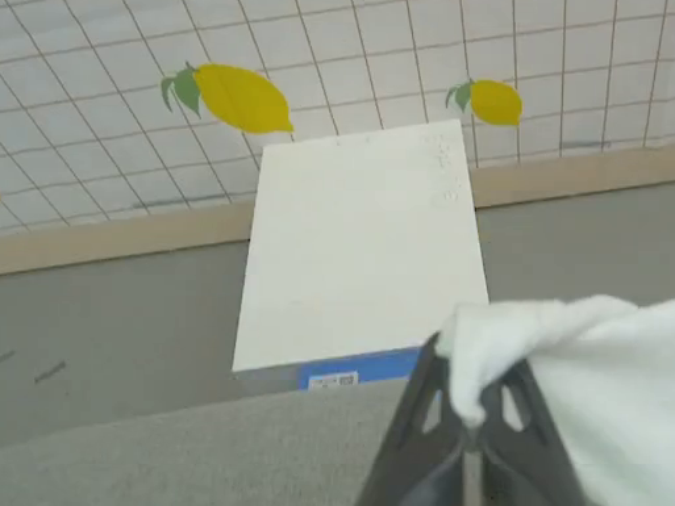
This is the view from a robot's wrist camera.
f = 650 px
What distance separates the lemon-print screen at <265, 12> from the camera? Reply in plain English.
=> The distance from the camera to the lemon-print screen at <265, 12> is 63.6 cm.
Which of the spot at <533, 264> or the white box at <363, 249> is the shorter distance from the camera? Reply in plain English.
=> In the depth comparison of the spot at <533, 264> and the white box at <363, 249>, the closer one is the white box at <363, 249>.
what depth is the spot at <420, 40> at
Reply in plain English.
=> In this image, the depth of the spot at <420, 40> is roughly 64.6 cm.
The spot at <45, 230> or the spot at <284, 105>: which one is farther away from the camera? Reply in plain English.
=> From the camera's viewpoint, the farther of the spot at <45, 230> and the spot at <284, 105> is the spot at <45, 230>.
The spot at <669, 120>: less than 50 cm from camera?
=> no
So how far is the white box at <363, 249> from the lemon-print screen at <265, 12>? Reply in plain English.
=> Measured in 3D, the distance from the white box at <363, 249> to the lemon-print screen at <265, 12> is 23.9 cm.
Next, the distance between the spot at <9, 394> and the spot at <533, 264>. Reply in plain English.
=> Taking depth into account, the spot at <9, 394> and the spot at <533, 264> are 64.1 cm apart.
